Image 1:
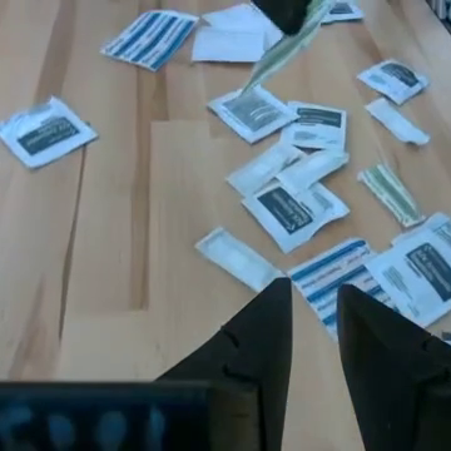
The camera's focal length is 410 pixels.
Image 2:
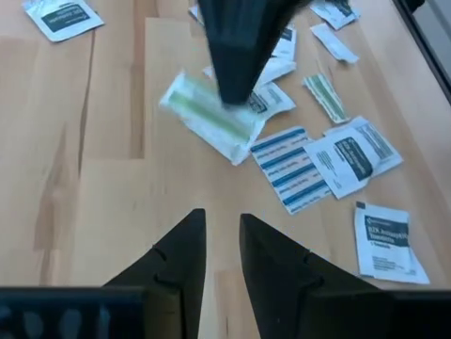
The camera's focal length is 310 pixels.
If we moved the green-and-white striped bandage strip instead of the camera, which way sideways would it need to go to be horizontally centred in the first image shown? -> left
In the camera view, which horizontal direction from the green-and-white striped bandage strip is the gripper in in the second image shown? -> left
